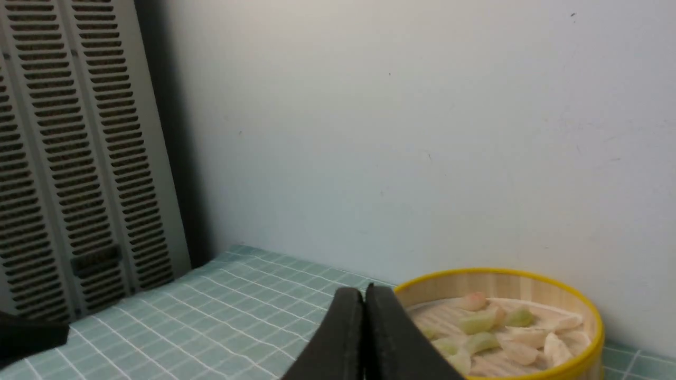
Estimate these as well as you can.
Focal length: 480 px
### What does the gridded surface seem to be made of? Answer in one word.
Tile

### What is the distance between the basket at (507,282) and the slatted grey panel at (64,158), measured point to point? A rough figure will do.
around 0.74 m

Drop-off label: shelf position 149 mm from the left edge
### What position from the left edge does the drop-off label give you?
149 mm

### Pixel (377,174) — depth? A rough figure will do.
around 0.74 m

### please estimate depth for the basket at (507,282)
A rough figure will do.
around 0.63 m

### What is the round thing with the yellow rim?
It is a round, shallow container like a basket or tub, holding pale green and pinkish pieces.

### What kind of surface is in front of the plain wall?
It is a pale blue-green surface marked with a grid of light lines, like tiles.

